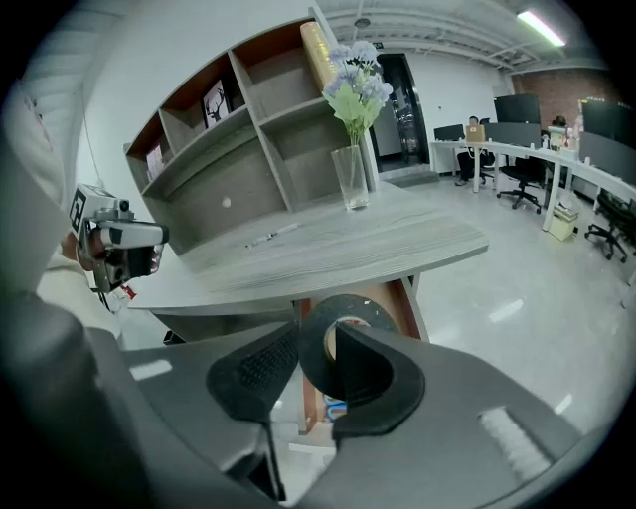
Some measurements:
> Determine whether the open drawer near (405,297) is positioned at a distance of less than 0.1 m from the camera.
No.
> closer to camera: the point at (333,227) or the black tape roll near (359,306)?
The black tape roll near (359,306), I think.
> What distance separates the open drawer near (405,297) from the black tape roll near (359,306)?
Straight line: 147 mm.
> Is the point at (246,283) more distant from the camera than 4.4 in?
Yes.
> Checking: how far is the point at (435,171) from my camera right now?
The camera is 2401 mm from the point at (435,171).
